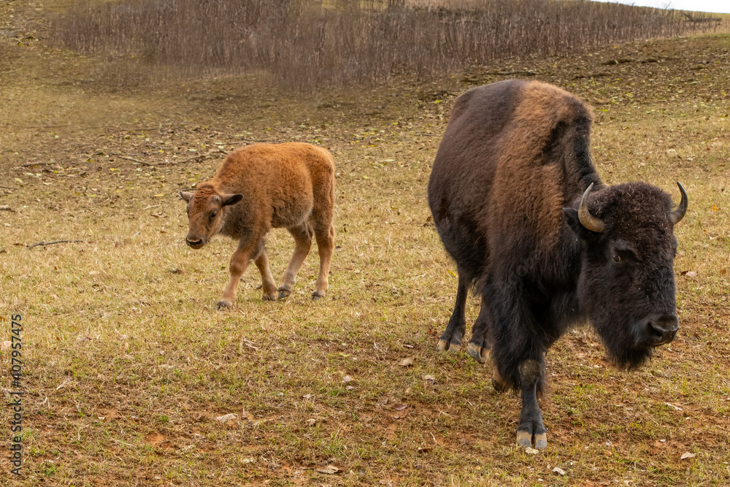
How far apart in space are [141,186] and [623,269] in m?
25.1

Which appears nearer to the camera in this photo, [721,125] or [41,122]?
[721,125]

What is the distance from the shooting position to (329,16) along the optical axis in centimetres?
6250

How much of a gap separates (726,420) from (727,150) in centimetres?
2078

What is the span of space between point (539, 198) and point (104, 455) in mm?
4104

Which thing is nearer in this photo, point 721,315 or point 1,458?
point 1,458

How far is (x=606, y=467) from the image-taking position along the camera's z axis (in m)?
10.9

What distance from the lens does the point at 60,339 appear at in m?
13.9

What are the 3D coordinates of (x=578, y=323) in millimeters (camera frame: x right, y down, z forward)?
(1729, 650, 11469)

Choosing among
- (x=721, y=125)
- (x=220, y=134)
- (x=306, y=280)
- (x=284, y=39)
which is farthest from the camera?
(x=284, y=39)

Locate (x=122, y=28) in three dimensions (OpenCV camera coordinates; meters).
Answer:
(-10.56, -9.37, 61.62)

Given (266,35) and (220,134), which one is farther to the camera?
(266,35)

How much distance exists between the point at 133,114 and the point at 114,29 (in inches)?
630

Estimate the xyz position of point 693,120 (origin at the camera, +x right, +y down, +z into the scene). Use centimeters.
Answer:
(869, -324, 3741)

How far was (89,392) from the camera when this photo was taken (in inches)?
465

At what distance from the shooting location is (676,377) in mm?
13883

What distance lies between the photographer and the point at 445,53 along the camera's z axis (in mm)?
55406

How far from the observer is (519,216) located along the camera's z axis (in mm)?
11867

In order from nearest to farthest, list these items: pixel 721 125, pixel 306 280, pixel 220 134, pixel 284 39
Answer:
pixel 306 280, pixel 721 125, pixel 220 134, pixel 284 39

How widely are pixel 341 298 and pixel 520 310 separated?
22.6 ft

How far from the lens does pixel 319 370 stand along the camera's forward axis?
43.3 feet

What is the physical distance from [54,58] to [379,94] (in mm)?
14681

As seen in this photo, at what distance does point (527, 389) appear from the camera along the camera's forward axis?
11.7 m
